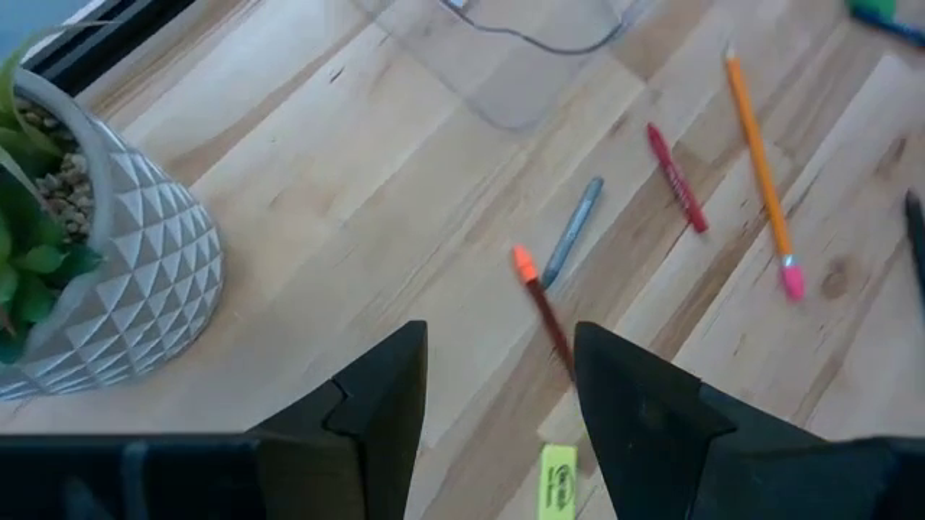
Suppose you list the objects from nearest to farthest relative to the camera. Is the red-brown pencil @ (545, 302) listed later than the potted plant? yes
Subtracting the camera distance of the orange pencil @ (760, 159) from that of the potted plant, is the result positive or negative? negative
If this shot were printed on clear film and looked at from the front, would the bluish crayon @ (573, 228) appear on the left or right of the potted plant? right
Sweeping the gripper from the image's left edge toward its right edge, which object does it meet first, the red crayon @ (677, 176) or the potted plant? the potted plant
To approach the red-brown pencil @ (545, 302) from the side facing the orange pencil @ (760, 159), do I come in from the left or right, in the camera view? right
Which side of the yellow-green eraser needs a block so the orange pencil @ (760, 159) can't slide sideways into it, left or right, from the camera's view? right
